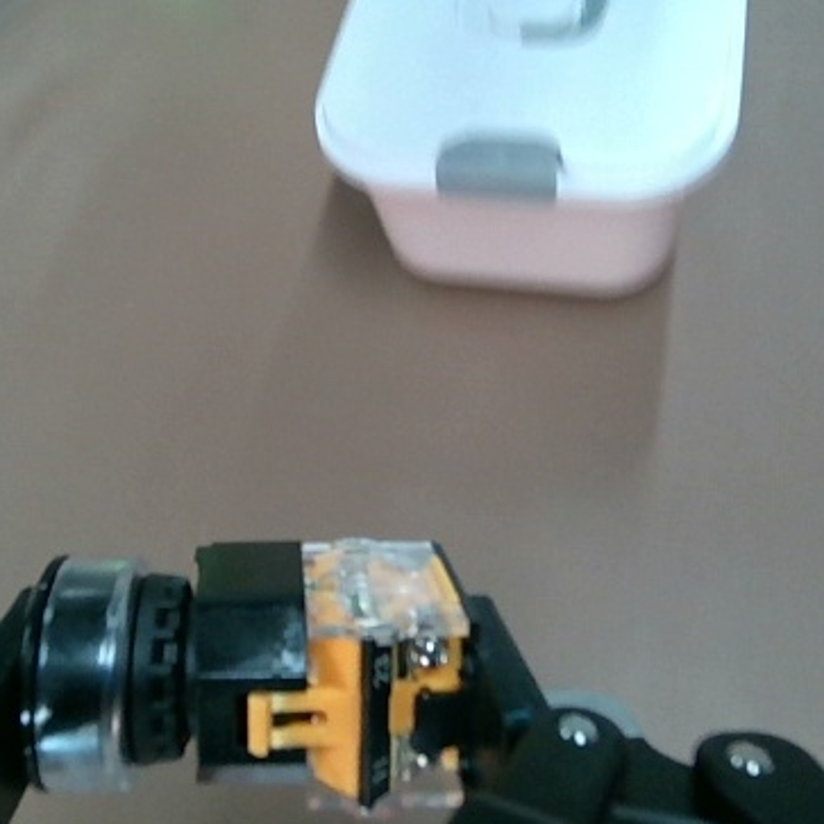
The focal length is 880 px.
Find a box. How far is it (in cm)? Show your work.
Pixel: (532, 91)
Edges: (342, 30), (741, 61)
Span in pixels = √((741 − 342)² + (61 − 30)²) = 400 px
Actual span ≈ 23.2 cm
Distance = focal length × actual span / span in pixels = 880 × 23.2 / 400 = 51.0 cm
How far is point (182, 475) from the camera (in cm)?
59.2
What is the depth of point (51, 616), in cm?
13.2
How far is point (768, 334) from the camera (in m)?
0.55
